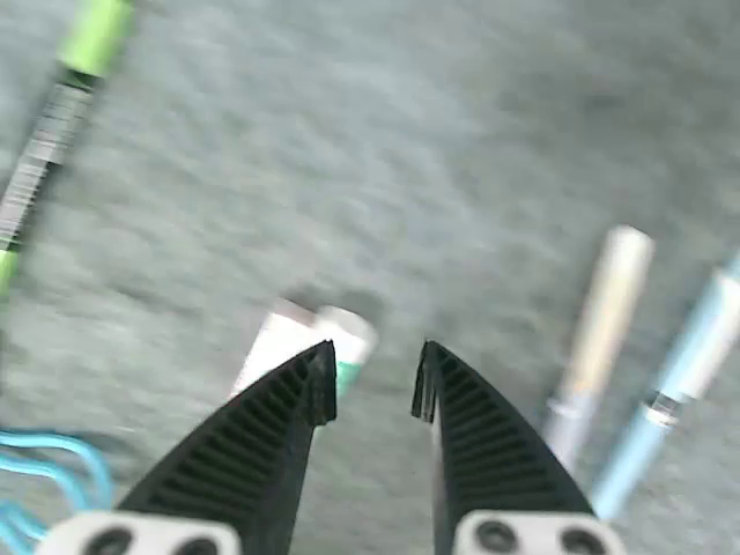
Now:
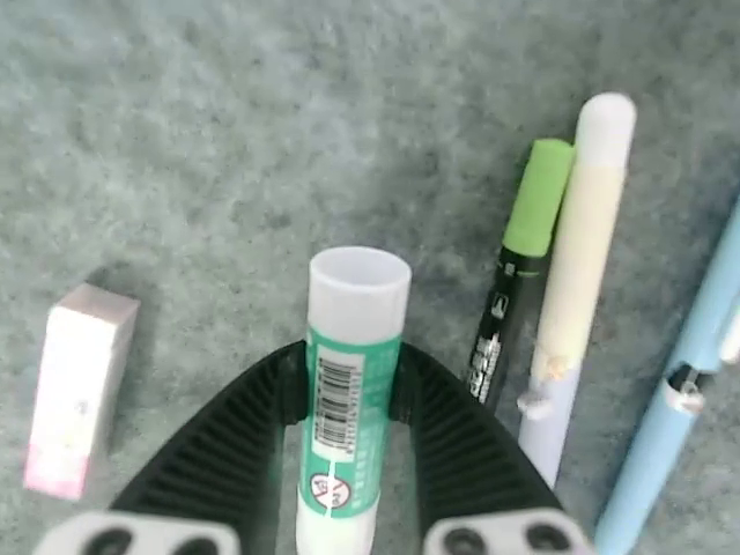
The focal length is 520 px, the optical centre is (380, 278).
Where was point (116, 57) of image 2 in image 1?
[345, 167]
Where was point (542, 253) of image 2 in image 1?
[583, 316]
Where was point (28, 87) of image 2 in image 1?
[284, 175]
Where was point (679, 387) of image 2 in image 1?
[651, 406]
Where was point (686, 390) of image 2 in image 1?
[658, 410]
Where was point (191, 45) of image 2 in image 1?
[392, 167]
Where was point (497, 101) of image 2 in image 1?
[569, 222]
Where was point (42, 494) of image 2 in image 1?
hidden
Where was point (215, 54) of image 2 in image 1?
[406, 174]
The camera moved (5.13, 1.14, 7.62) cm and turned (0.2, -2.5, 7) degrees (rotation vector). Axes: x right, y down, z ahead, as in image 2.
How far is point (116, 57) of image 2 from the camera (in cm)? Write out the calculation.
Same point in image 1: (345, 167)
Lens distortion: small
Without the rotation = (345, 167) rotated by (-0.2, 2.5, -7) degrees = (355, 173)
Parallax in x = 355 - 116 = 239 px
Pixels from centre = 355 - 380 = -25 px
Depth = (focal length * move right - pixels from centre * move ahead) / parallax = (520 * 5.13 - (-25) * 7.62) / 239 = (2667.6 - (-190.5)) / 239 = 2858.1 / 239 = 12.0 cm
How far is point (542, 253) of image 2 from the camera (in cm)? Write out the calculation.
Same point in image 1: (583, 316)
Lens distortion: small
Without the rotation = (583, 316) rotated by (-0.2, 2.5, -7) degrees = (613, 292)
Parallax in x = 613 - 542 = 71 px
Pixels from centre = 613 - 380 = 233 px
Depth = (focal length * move right - pixels from centre * move ahead) / parallax = (520 * 5.13 - 233 * 7.62) / 71 = (2667.6 - 1775.46) / 71 = 892.14 / 71 = 12.6 cm
